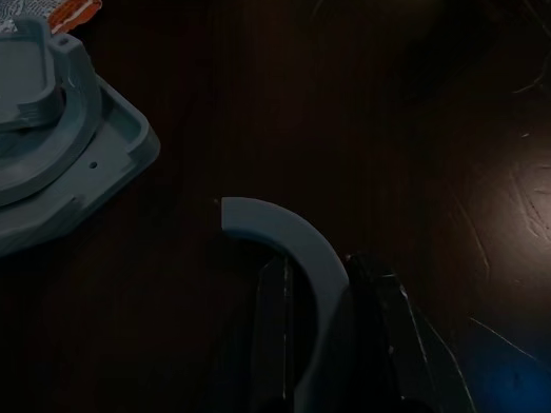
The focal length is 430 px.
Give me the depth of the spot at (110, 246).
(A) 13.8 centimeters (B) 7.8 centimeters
(A) 13.8 centimeters
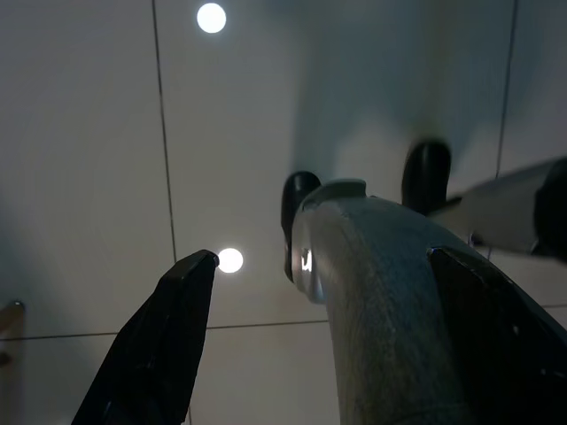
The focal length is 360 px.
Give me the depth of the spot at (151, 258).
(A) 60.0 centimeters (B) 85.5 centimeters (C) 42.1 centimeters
(A) 60.0 centimeters
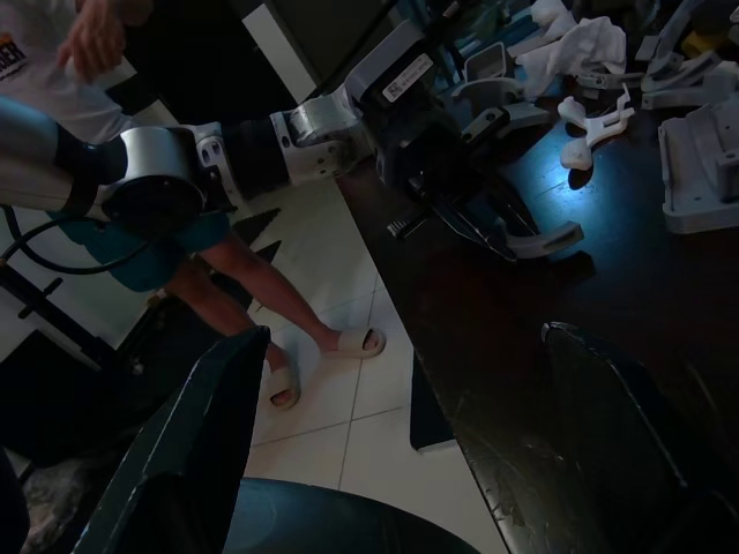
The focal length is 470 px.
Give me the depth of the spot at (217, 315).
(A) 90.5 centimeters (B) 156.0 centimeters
(B) 156.0 centimeters
